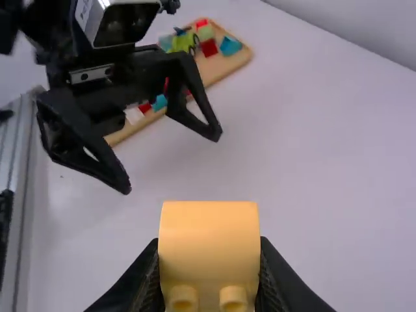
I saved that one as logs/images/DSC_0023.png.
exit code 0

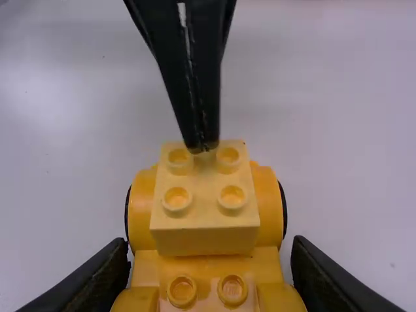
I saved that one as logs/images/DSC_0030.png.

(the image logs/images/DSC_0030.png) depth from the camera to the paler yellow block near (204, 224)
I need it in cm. 7.7 cm
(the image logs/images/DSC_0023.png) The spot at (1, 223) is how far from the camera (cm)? 42.4 cm
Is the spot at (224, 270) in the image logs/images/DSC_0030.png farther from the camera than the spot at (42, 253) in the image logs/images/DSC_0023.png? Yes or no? No
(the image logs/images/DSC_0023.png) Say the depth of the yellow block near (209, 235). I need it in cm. 7.9 cm
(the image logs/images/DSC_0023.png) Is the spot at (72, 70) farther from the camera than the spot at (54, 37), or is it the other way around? The spot at (54, 37)
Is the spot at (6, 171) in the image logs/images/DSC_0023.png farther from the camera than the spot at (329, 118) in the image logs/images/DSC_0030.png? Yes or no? Yes
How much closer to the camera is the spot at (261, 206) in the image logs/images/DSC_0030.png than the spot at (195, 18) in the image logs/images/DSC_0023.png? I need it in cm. 61.0 cm
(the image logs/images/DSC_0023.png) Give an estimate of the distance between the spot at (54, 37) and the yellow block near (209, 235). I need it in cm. 22.9 cm
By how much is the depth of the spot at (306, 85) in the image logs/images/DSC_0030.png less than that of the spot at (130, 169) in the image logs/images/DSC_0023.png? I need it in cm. 27.0 cm
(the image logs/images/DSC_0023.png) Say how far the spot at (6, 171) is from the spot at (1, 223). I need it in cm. 16.0 cm
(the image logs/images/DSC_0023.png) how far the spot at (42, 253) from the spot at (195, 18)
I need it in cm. 66.3 cm
